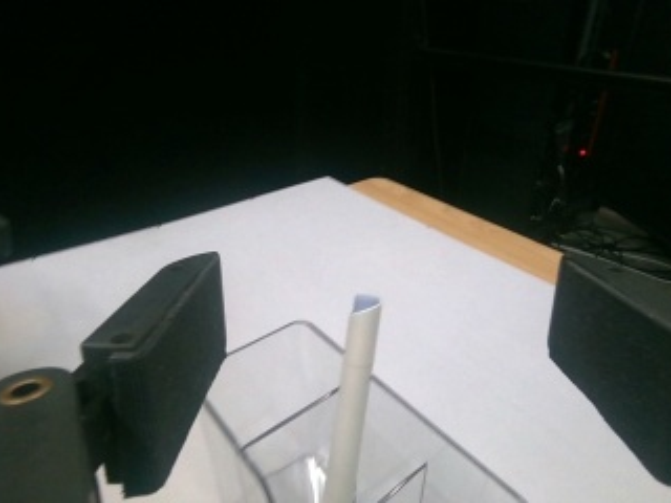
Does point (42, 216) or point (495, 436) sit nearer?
point (495, 436)

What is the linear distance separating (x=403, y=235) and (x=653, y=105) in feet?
5.468

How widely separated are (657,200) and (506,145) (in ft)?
1.906

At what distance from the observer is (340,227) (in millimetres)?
539

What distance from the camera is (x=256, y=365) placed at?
212 millimetres

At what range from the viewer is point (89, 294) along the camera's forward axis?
0.416 meters

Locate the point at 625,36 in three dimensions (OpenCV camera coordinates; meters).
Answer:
(1.086, -0.804, 1.685)

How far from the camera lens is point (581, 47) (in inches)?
64.47

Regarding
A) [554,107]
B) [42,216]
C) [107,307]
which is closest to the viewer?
[107,307]

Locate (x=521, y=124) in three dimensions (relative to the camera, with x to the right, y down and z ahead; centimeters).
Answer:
(69.4, -47.4, 169.5)

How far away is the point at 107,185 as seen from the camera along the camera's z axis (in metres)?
0.738

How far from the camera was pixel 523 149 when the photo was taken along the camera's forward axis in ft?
5.644

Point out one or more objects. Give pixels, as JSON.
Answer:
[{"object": "pen", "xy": [355, 399]}, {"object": "box", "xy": [313, 441]}]

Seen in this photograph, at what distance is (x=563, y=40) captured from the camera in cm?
147.5

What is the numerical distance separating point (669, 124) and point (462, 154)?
0.715m

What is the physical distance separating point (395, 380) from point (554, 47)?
1555mm

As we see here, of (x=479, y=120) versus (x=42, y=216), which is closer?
(x=42, y=216)

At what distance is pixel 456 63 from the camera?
1.299 m
